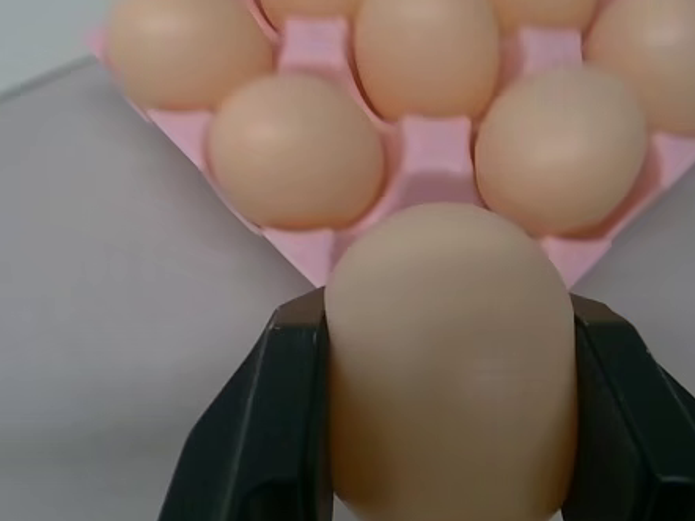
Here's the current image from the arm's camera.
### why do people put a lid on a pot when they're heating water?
it keeps the heat in so the water boils faster.

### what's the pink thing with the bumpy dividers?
an egg tray

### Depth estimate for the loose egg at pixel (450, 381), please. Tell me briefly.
Somewhere near 7.3 cm.

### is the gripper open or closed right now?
closed around an egg

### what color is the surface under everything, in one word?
gray

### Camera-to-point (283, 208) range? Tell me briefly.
Maybe 14.1 cm.

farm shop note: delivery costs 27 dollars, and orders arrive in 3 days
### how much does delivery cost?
delivery costs 27 dollars.

